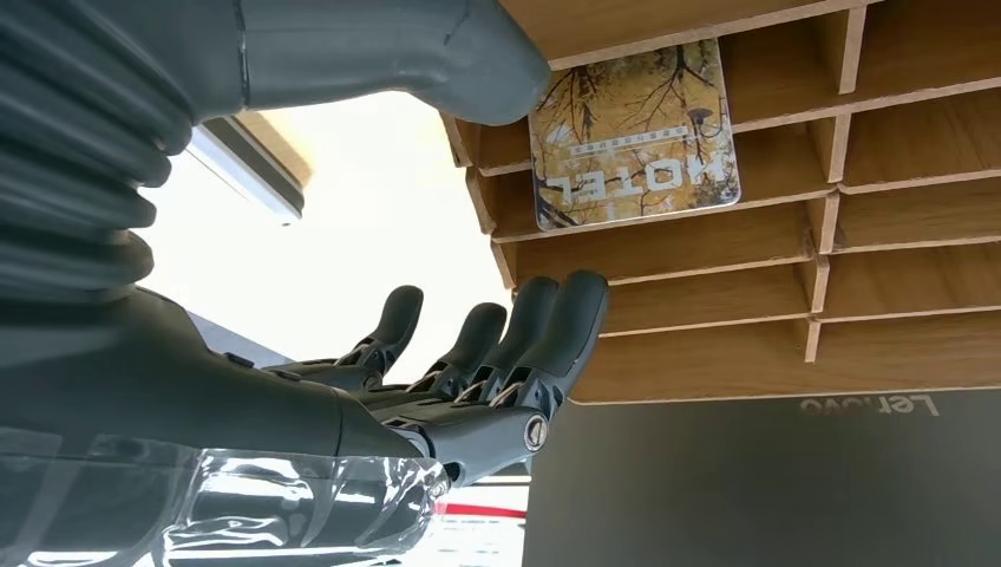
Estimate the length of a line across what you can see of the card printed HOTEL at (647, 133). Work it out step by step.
Physical span: about 5.3 cm
Endpoints: (531, 152), (728, 120)
Apparent span = sqrt((728 - 531)^2 + (152 - 120)^2) = 200 px
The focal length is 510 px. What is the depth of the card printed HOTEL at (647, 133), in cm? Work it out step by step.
Distance = focal length * physical span / apparent span = 510 * 5.3 / 200 = 13.5 cm
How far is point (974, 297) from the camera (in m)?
0.161
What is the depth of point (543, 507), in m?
0.272
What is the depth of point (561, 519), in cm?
26.5
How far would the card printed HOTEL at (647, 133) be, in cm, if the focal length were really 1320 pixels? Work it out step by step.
Distance = focal length * physical span / apparent span = 1320 * 5.3 / 200 = 35.0 cm
